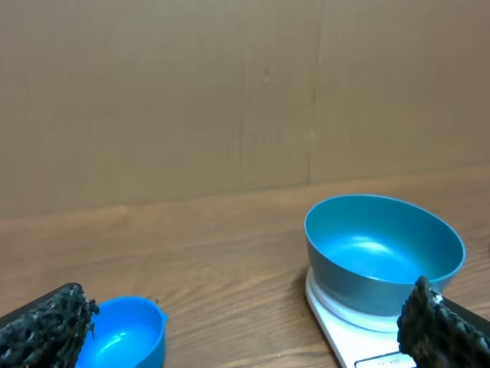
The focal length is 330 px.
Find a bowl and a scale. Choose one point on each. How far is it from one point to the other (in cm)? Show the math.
Bowl: pixel (380, 243), depth ≈ 43.4 cm
Scale: pixel (364, 346), depth ≈ 32.6 cm
Gap across the image ≈ 10.0 cm
Depth gap = 43.4 − 32.6 = 10.8 cm
Distance = √(gap across the image² + depth gap²) = √(10.0² + 10.8²) = 14.7 cm
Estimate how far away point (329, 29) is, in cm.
59.4
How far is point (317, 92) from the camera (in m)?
0.636
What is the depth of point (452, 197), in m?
0.657
